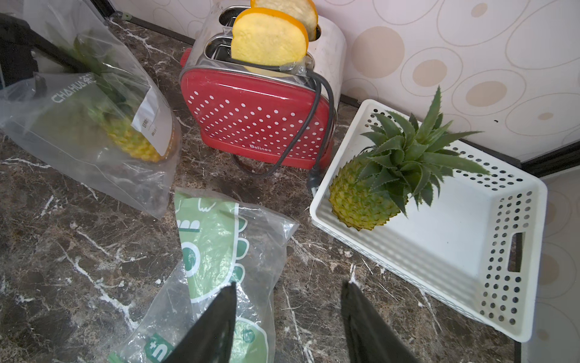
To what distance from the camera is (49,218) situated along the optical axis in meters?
0.390

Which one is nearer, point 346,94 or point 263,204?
point 263,204

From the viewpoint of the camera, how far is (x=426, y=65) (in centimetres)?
40.1

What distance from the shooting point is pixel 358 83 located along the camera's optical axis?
19.48 inches

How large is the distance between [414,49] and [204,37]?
14.88 inches

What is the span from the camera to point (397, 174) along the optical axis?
22.7 cm

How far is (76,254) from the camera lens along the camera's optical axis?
14.62 inches

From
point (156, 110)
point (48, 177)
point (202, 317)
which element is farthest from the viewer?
point (48, 177)

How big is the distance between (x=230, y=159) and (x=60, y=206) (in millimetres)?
339

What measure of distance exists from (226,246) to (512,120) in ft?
1.968

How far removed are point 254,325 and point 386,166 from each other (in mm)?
250

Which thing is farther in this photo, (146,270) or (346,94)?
(346,94)

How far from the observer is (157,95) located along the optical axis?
31.5 centimetres

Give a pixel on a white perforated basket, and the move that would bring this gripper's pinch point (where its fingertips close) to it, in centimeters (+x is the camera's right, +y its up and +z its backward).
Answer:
(502, 220), offset (40.1, -1.9, -28.6)

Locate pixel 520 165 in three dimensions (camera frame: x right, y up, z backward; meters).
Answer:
(0.549, 0.033, -0.480)

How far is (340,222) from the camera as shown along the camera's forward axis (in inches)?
15.21

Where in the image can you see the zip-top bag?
(62, 125)

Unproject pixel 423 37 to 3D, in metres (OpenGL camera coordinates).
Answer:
(0.243, 0.240, -0.365)

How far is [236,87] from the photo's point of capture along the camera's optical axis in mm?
272

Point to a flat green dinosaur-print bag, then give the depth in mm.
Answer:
(213,239), 282 mm
